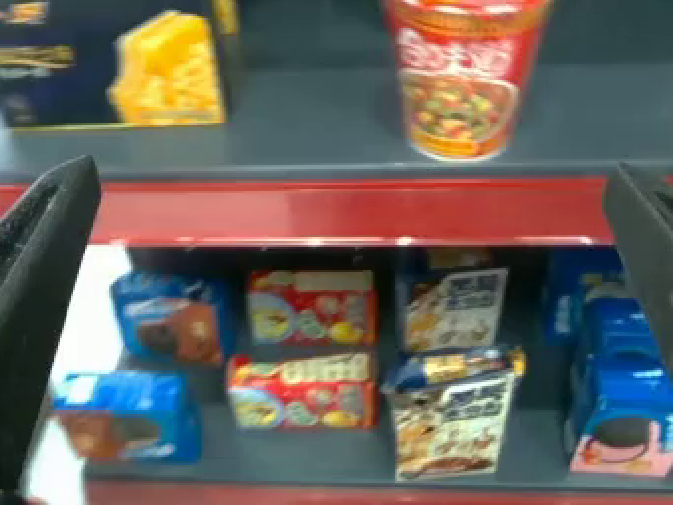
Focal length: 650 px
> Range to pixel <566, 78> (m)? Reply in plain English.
The depth of pixel <566, 78> is 0.483 metres.
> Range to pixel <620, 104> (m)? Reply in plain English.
The depth of pixel <620, 104> is 0.459 metres.
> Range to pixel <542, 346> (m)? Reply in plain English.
The depth of pixel <542, 346> is 0.726 metres.
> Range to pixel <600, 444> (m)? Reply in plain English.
The depth of pixel <600, 444> is 0.627 metres.
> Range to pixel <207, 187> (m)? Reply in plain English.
The depth of pixel <207, 187> is 0.394 metres.
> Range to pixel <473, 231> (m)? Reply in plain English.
The depth of pixel <473, 231> is 0.416 metres.
